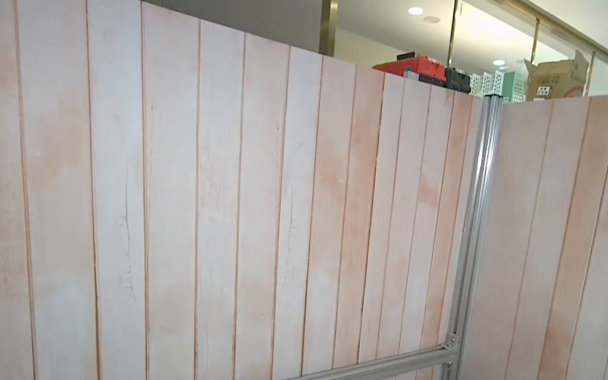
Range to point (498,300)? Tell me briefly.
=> From the viewpoint of this photo, point (498,300) is 91.3 centimeters away.
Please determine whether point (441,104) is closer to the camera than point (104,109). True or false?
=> False
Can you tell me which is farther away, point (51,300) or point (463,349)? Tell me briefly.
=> Comparing how far point (51,300) and point (463,349) are from the camera, the farther is point (463,349).
